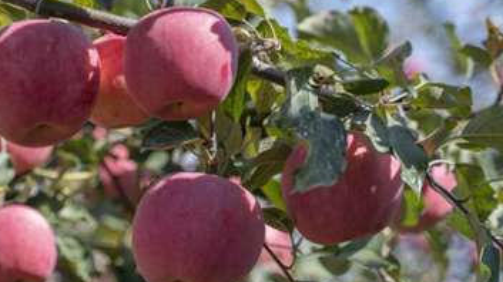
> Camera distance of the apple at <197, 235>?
84.0 cm
